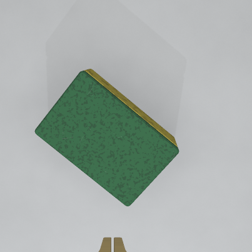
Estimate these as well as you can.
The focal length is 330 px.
Please tell me the depth of the sponge seen at 107,137 as seen from the camera. Answer in centimetres. Answer: 23.5
Looking at this photo, what's the depth of pixel 184,162? Answer in centimetres. Answer: 27.4
How far away does pixel 78,229 sit from the point where this was shot? Answer in centimetres. Answer: 29.2
From the camera, how far is pixel 221,57? Answer in centimetres. Answer: 25.4
Need depth of pixel 183,84 from the camera. Answer in centimetres. Answer: 26.0
